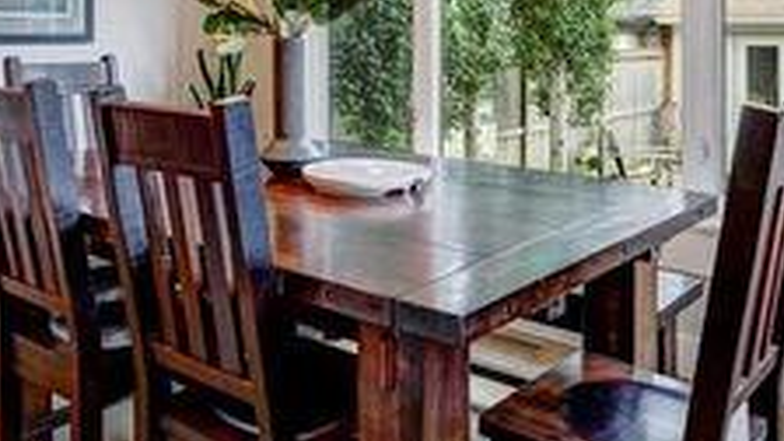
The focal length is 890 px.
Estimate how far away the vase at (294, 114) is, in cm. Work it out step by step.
Edges: (276, 36), (296, 177)
Physical size: about 38.5 cm
Apparent size = sqrt((296 - 276)^2 + (177 - 36)^2) = 142 px
Distance from the camera = focal length * physical size / apparent size = 890 * 38.5 / 142 = 241.3 cm
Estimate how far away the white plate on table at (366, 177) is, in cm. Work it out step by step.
Edges: (301, 177), (431, 177)
Physical size: about 31.0 cm
Apparent size = 431 - 301 = 130 px
Distance from the camera = focal length * physical size / apparent size = 890 * 31.0 / 130 = 212.2 cm
